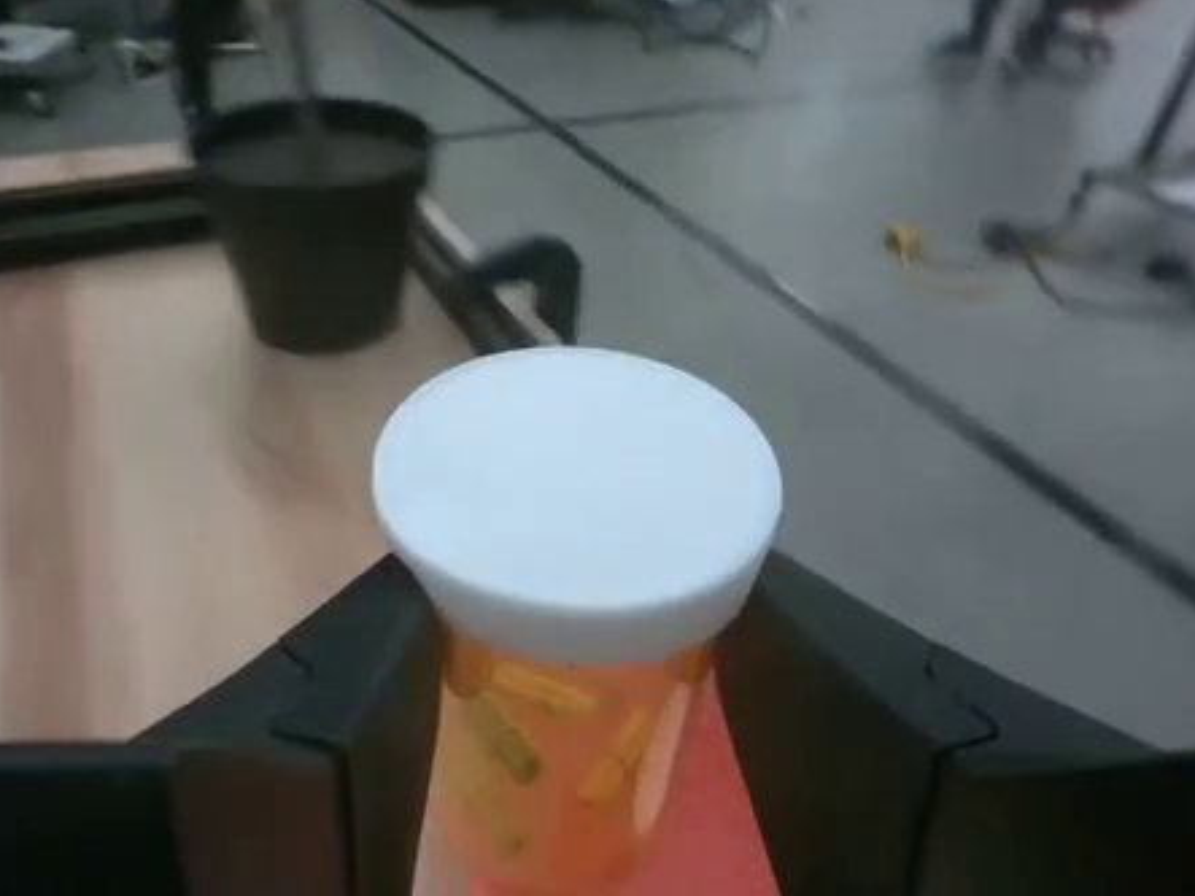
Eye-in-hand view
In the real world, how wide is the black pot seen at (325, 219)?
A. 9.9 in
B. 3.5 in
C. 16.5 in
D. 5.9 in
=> B.
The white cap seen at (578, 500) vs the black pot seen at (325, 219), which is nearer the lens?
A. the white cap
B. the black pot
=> A.
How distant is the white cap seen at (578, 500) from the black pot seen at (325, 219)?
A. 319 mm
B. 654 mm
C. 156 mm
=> A.
